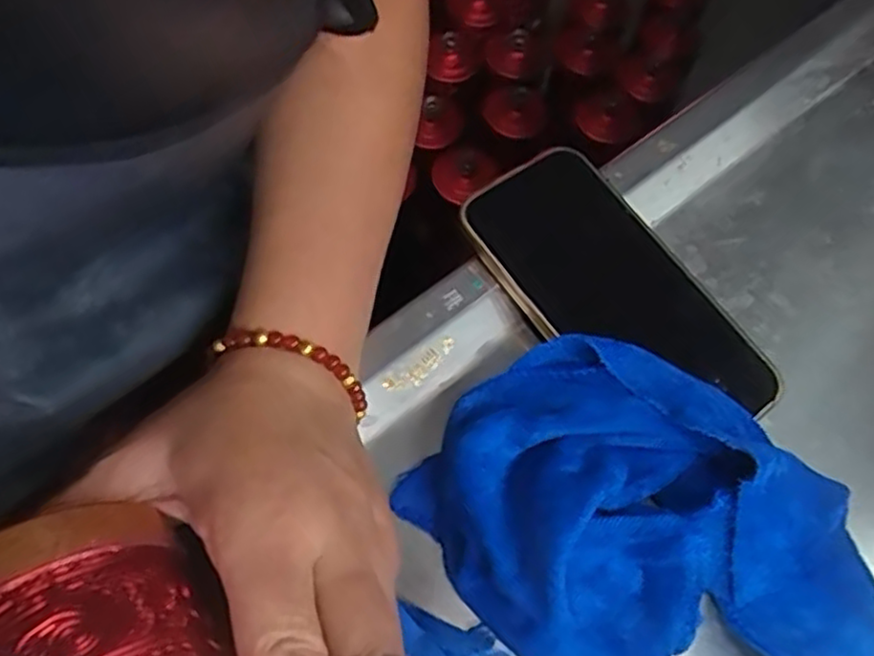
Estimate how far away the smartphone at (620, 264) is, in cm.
32.7
